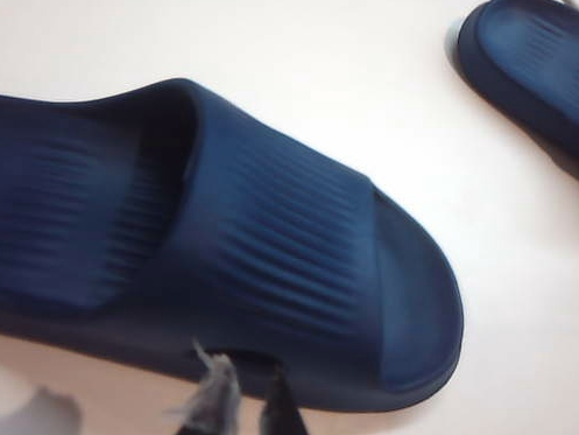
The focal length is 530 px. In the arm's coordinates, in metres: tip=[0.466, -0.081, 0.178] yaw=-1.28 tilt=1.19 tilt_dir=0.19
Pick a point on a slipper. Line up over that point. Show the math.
Slipper: at (122, 227)
Going straight down, the gripper lands: below the picture
Error right in the picture ≈ -0.040 m
Error up in the picture ≈ 0.085 m
Picture right, in the arm's axes = (cos(yaw), sin(yaw)) = (cos(-1.28), sin(-1.28)) = (0.287, -0.958)
Picture up, in the arm's axes = (-sin(yaw), cos(yaw)) = (0.958, 0.287)
Move = error right × picture right + error up × picture up = -0.040 × (0.287, -0.958) + 0.085 × (0.958, 0.287) = (0.070, 0.063) m
New position = tip + move = (0.466, -0.081) + (0.070, 0.063) = (0.536, -0.018) m
Distance to move = √(0.070² + 0.063²) = 0.094 m
Lined up before the move (within 0.02 m)? 0.094 ≥ 0.02, so no
